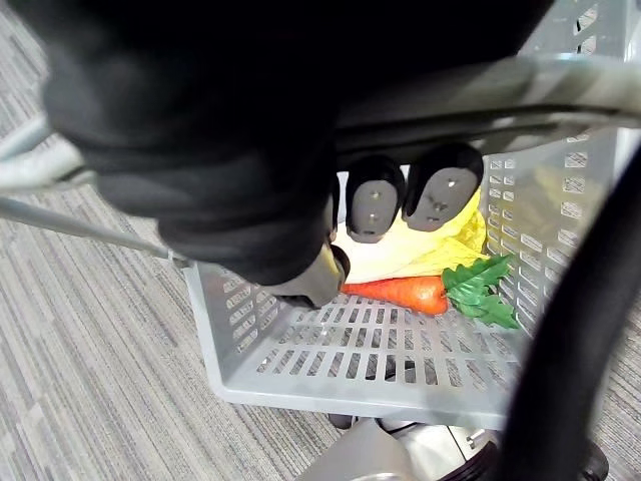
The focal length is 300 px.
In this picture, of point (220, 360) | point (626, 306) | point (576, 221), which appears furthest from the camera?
point (220, 360)

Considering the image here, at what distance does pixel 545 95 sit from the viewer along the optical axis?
66mm

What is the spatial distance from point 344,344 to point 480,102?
0.856 ft

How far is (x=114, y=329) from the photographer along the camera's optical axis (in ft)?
2.60

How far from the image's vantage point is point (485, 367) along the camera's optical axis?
241mm

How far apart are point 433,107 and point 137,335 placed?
0.89 m

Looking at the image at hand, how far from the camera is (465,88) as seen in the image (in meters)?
0.07

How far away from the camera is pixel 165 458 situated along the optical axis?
2.274 ft

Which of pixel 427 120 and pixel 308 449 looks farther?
pixel 308 449

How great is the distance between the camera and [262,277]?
8.0 centimetres

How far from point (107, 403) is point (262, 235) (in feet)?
3.07

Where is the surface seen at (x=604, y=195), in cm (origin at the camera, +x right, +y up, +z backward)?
(14.8, 2.9, -15.2)

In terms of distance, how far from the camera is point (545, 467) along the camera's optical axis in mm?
72

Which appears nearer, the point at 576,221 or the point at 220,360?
the point at 576,221

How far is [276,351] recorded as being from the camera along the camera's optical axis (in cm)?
30.2

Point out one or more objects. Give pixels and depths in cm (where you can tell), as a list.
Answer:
- carrot (396, 293)
- basket (222, 326): 27.2 cm

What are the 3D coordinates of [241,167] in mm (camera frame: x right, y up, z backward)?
(-13, 15, -55)

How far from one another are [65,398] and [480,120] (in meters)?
1.07
